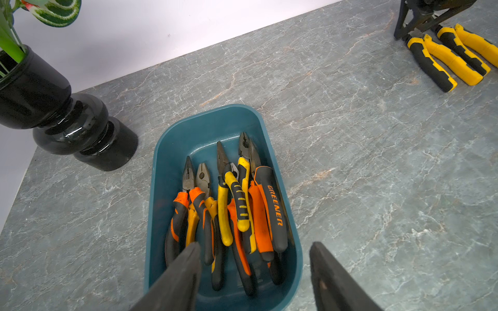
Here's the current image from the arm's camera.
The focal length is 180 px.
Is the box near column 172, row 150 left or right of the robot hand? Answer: left
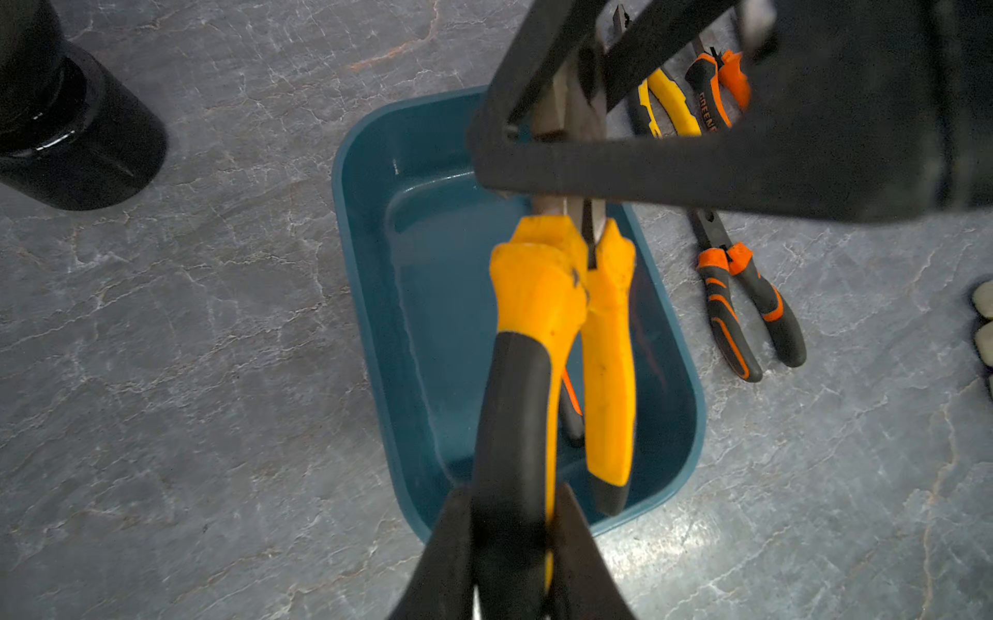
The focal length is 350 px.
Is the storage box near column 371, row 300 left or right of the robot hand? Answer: left
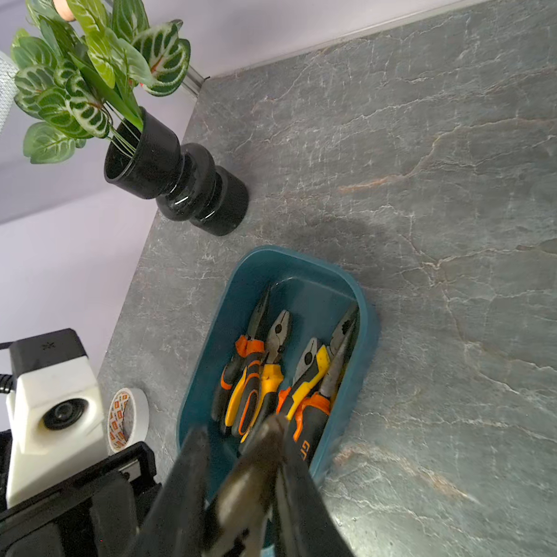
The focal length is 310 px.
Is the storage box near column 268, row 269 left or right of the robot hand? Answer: right
